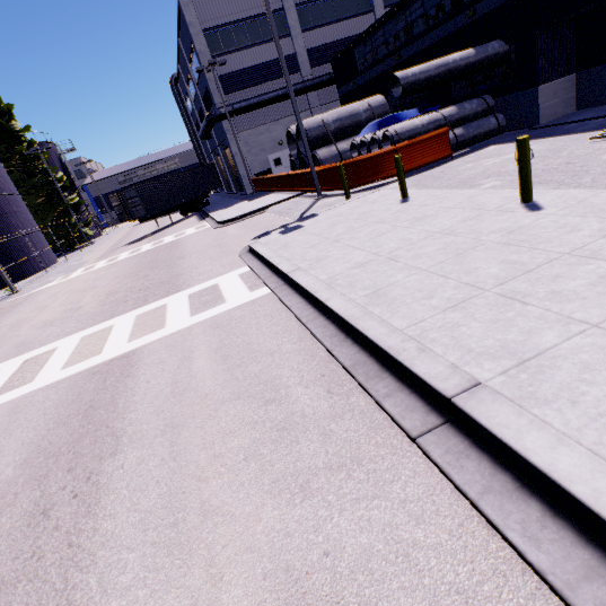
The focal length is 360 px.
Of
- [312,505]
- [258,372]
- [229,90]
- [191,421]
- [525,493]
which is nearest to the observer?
[525,493]

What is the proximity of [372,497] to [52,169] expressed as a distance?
45.0 metres

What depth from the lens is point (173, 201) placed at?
29.8 metres

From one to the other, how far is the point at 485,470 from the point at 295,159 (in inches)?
973

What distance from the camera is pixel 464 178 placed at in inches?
445

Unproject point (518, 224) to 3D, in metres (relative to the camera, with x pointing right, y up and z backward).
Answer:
(3.62, 1.33, -6.23)

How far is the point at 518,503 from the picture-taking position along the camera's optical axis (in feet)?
7.90

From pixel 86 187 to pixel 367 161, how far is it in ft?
232

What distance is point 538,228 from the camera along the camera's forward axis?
5.81 meters

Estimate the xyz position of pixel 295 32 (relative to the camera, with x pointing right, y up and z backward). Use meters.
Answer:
(-0.71, 22.67, -30.11)

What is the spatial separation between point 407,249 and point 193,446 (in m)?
4.89

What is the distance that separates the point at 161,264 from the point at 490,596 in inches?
579

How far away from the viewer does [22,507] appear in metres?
3.84

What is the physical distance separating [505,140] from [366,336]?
50.4 ft

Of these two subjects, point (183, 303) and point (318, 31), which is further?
point (318, 31)

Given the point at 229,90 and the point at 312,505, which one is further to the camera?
the point at 229,90

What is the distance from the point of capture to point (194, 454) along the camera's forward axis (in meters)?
3.82

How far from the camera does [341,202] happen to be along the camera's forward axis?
13.2 m

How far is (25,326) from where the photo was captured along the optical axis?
12.0 metres

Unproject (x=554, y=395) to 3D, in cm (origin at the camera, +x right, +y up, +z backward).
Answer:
(192, -71, -285)

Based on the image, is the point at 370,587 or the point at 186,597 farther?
the point at 186,597

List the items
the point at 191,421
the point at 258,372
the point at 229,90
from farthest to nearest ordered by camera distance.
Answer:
the point at 229,90, the point at 258,372, the point at 191,421

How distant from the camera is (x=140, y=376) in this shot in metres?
5.89
